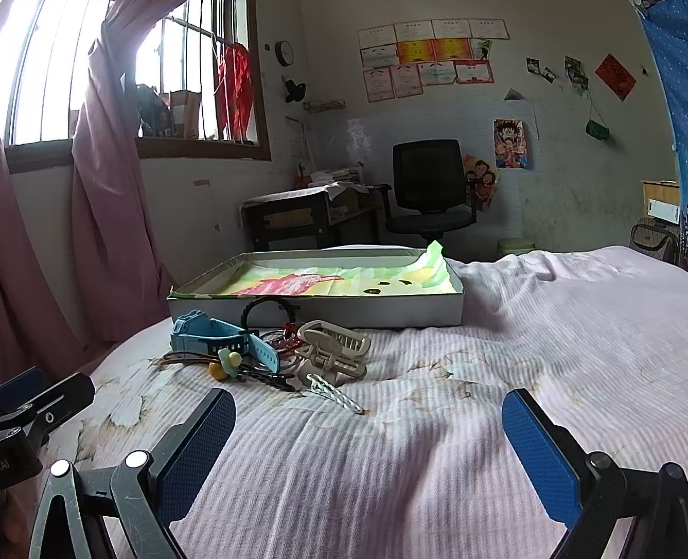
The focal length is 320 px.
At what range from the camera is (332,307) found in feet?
1.048

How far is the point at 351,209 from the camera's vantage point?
1666mm

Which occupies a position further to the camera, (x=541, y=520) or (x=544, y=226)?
(x=544, y=226)

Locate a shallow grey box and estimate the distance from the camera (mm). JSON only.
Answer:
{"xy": [389, 309], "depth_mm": 315}

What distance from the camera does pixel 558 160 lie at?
5.929 ft

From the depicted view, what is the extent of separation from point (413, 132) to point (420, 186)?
490 mm

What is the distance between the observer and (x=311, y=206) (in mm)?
1232

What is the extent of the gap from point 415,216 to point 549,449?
187.1cm

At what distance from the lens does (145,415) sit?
0.597 ft

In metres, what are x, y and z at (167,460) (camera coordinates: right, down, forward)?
(-0.047, 0.045, 0.062)

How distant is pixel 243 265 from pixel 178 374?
1.150 ft

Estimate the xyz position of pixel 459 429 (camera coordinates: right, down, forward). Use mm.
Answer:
(67, 88, 163)

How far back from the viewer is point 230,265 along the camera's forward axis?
0.532m

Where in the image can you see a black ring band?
(267,304)

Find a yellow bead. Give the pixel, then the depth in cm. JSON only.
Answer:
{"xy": [218, 369], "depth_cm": 22.9}

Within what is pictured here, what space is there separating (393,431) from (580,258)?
0.629 meters

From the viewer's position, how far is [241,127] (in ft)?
4.534

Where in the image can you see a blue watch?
[209,335]

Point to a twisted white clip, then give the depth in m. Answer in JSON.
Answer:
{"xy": [335, 394], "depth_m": 0.222}

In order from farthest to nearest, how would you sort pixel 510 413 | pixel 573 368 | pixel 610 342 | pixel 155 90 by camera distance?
pixel 155 90 → pixel 610 342 → pixel 573 368 → pixel 510 413

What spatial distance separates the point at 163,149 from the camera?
0.881m
